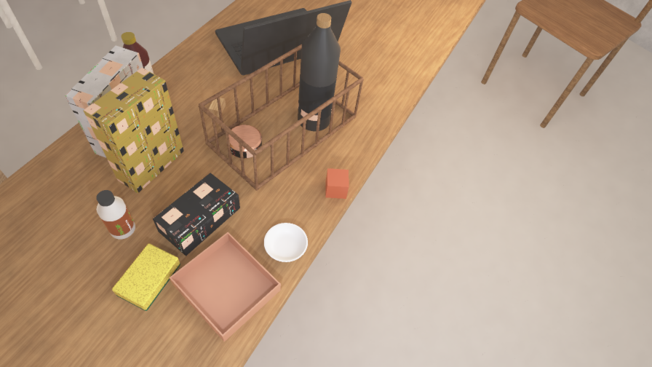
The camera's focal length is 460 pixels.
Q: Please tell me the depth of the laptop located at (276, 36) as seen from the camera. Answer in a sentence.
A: From the viewpoint of this photo, the laptop located at (276, 36) is 118.4 centimeters away.
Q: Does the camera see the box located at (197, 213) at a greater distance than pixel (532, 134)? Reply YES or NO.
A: NO.
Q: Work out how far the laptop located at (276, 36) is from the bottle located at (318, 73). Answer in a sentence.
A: The segment joining the laptop located at (276, 36) and the bottle located at (318, 73) has a length of 23.7 centimeters.
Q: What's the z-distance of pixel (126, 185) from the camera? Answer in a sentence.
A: The camera sees pixel (126, 185) at a depth of 103.5 centimeters.
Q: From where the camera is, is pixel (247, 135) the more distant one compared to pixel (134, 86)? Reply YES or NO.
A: YES.
